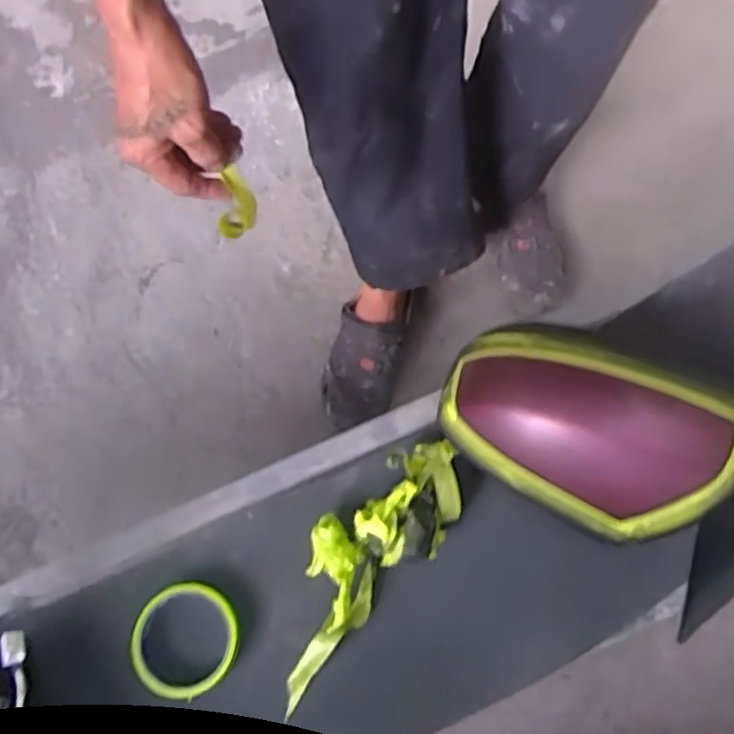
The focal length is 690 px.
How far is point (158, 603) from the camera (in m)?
0.585
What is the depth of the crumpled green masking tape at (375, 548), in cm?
59.5
